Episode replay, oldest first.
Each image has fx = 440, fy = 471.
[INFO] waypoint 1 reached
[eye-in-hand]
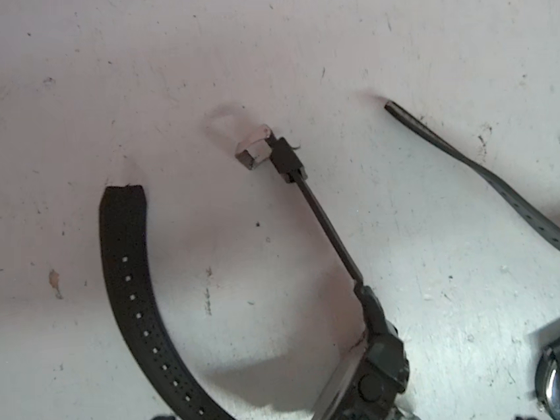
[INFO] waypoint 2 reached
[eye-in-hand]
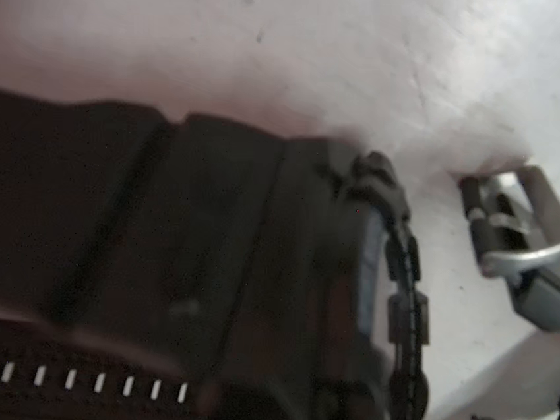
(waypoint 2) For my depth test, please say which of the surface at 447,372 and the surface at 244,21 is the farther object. The surface at 447,372
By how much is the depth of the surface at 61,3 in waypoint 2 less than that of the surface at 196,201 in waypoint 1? 11.2 cm
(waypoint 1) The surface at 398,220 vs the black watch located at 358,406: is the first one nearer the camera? No
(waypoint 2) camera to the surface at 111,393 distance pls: 11.0 cm
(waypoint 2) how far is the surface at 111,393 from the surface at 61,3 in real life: 8.0 cm
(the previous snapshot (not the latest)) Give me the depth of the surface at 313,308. 18.2 cm
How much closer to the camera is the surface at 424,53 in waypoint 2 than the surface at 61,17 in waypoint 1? 10.7 cm
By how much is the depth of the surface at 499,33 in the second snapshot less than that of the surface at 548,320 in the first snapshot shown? 12.1 cm
